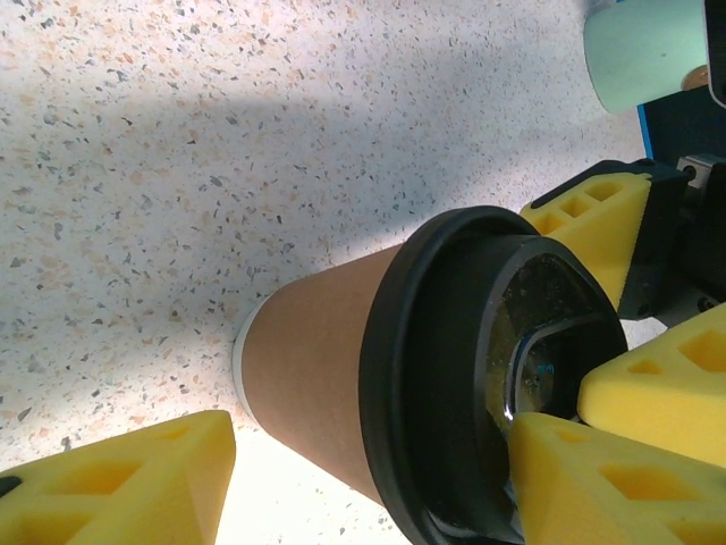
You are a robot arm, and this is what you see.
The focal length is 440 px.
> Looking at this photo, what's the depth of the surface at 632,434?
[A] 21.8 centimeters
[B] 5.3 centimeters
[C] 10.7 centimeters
C
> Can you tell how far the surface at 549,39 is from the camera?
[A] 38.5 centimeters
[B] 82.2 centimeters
A
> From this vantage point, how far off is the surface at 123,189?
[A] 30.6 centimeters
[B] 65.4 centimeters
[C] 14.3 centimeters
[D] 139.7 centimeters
C
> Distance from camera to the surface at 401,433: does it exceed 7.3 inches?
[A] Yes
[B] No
B
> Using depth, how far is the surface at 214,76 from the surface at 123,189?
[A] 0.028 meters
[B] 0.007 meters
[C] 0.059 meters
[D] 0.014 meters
C
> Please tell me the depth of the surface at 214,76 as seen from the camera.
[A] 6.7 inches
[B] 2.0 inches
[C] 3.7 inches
A
